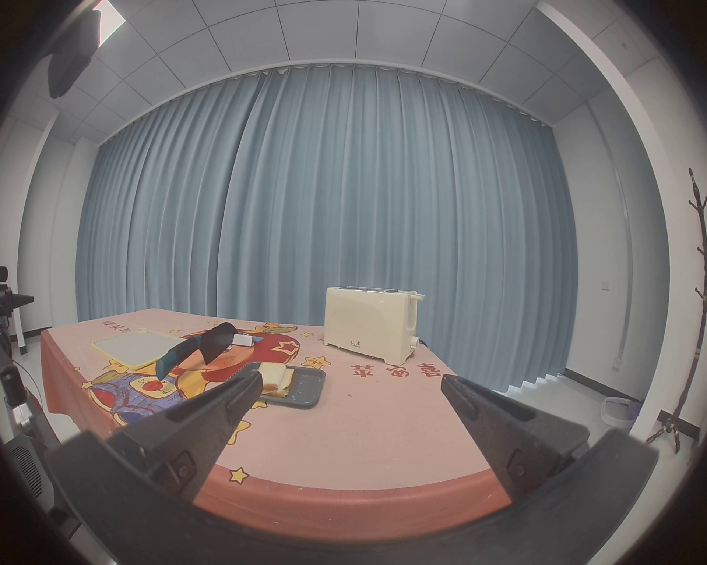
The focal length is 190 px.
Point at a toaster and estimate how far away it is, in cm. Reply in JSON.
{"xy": [374, 322], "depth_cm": 41.9}
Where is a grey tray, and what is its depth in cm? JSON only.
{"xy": [308, 379], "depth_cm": 32.0}
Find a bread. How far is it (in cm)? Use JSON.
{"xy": [276, 375], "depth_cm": 28.2}
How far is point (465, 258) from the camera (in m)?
1.185
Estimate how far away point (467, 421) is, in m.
0.071
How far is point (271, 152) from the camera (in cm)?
113.4
